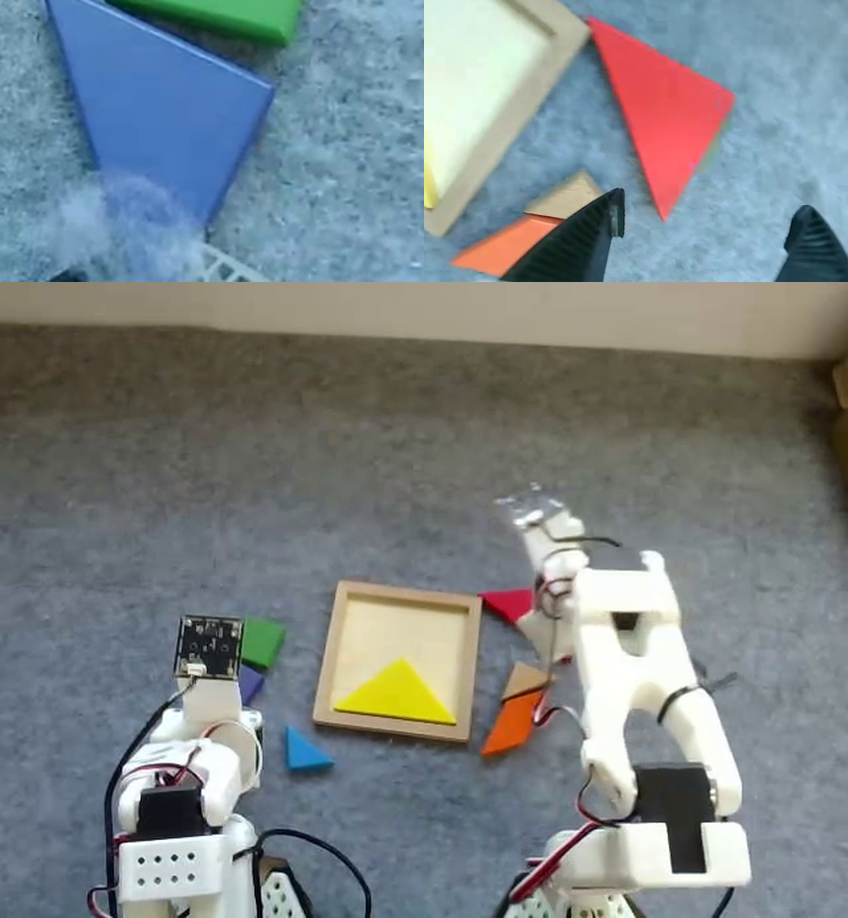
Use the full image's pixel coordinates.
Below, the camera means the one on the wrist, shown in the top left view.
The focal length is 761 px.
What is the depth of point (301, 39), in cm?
13.9
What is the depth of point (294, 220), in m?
0.134
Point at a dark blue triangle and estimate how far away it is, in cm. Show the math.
Location: (162, 106)
Opposite edges: (96, 163), (161, 32)
Size in pixels = sqrt((161 - 96)**2 + (163 - 32)**2) = 146 px
True size ~ 2.5 cm
Depth = focal length * true size / size in pixels = 761 * 2.5 / 146 = 13.0 cm
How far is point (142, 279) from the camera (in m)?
0.116
